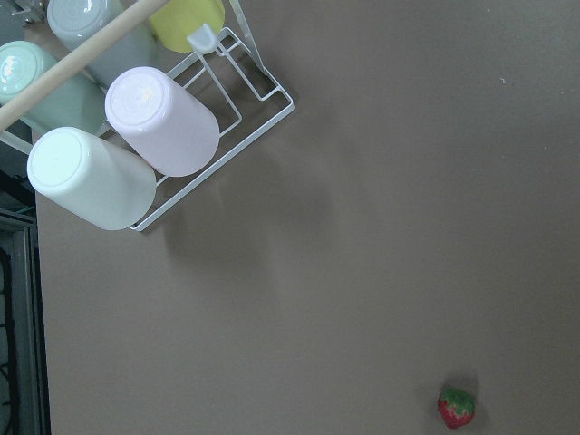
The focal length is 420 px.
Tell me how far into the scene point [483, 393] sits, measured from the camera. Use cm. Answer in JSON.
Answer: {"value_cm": 39.1}
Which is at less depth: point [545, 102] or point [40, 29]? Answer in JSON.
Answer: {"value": "point [545, 102]"}
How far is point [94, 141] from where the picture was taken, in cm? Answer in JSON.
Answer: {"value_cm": 32.3}
